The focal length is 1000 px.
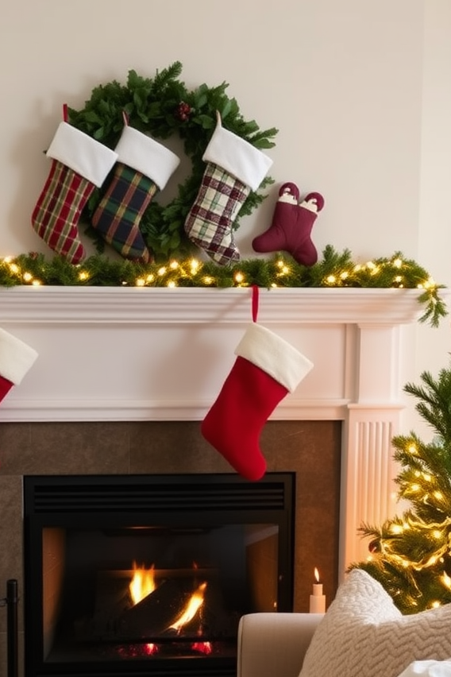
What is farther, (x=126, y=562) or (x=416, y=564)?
(x=126, y=562)

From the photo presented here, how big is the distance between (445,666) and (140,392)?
5.95ft

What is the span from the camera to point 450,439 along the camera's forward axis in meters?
2.79

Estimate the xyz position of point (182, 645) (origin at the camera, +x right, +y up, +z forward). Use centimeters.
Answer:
(-14, -102, 325)

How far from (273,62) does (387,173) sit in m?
0.49

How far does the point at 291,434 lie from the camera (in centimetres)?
318

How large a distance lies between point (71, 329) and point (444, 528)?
1245mm

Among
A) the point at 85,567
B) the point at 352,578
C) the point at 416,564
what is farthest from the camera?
the point at 85,567

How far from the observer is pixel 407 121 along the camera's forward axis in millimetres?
3214

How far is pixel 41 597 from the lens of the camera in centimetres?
312

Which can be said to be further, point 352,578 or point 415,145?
point 415,145

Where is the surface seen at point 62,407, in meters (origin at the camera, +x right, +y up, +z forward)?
(-0.50, -0.21, 3.05)

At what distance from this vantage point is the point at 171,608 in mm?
3255

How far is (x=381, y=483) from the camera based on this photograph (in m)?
3.17

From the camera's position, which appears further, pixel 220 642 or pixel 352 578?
pixel 220 642

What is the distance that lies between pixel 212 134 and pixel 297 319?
0.61 meters

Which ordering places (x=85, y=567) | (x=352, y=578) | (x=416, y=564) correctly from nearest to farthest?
(x=352, y=578)
(x=416, y=564)
(x=85, y=567)

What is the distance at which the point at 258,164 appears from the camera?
3.02 meters

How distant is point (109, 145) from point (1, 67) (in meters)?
0.39

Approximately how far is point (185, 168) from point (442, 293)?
0.88 m

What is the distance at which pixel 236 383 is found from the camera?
2941 mm

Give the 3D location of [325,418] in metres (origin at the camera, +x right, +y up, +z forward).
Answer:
(0.32, -0.25, 3.17)

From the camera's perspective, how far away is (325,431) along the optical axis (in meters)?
3.19
